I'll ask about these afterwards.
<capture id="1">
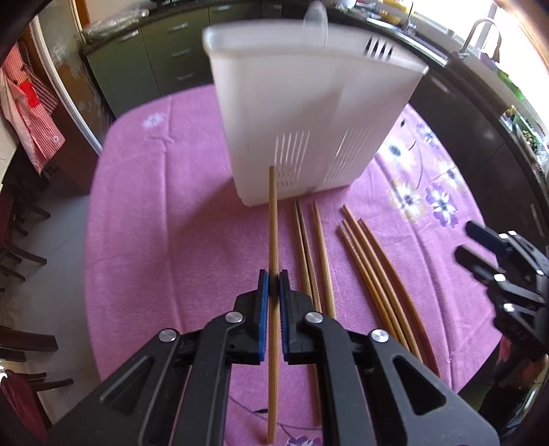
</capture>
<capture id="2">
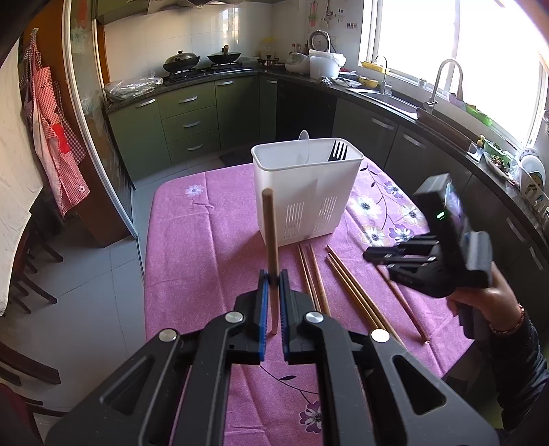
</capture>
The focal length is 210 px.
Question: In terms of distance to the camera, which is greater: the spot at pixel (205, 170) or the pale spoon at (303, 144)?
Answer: the spot at pixel (205, 170)

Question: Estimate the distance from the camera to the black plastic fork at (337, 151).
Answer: 29.3 cm

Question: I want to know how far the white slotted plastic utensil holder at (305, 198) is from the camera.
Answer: 27.9 cm

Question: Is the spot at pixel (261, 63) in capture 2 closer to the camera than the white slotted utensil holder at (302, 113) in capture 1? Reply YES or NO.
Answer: NO

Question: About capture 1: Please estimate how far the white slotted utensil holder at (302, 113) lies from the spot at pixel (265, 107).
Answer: 2.4 cm

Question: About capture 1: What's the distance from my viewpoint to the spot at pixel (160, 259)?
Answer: 18.8 cm

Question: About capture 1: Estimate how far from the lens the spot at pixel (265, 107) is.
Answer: 10.3 cm

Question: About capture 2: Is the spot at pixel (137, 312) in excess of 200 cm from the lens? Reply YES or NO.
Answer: NO

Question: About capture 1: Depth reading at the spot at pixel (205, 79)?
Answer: 135.8 cm

